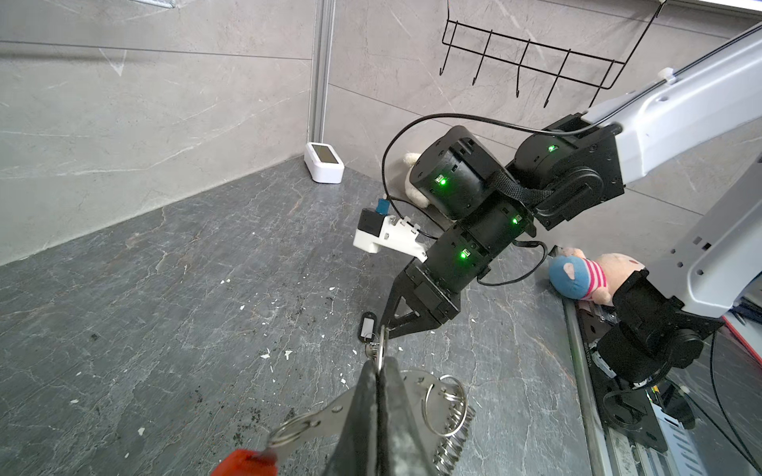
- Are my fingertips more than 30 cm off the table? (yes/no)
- no
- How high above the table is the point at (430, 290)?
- Its height is 12.6 cm.
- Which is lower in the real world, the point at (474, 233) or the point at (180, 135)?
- The point at (180, 135) is lower.
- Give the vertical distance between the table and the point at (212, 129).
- It's 9.8 cm up.
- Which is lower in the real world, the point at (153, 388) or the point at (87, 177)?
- It's the point at (153, 388).
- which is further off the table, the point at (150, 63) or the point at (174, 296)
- The point at (150, 63) is higher.
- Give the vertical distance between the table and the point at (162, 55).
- Its height is 21.6 cm.
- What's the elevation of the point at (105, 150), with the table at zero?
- Its height is 9.6 cm.
